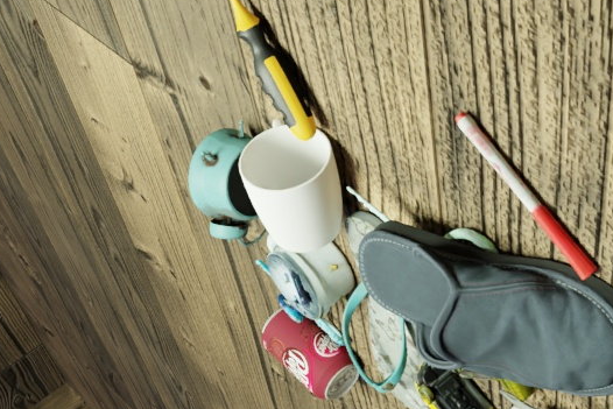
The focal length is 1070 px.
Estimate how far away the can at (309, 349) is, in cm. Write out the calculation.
Opposite edges: (270, 316), (349, 391)
True size across the line of sight: about 12.4 cm
Apparent size = sqrt((349 - 270)^2 + (391 - 316)^2) = 109 px
Distance from the camera = focal length * true size / apparent size = 1070 * 12.4 / 109 = 121.7 cm
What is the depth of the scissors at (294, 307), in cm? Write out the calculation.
Opposite edges: (282, 255), (337, 344)
True size across the line of sight: about 11.4 cm
Apparent size = sqrt((337 - 282)^2 + (344 - 255)^2) = 105 px
Distance from the camera = focal length * true size / apparent size = 1070 * 11.4 / 105 = 116.2 cm
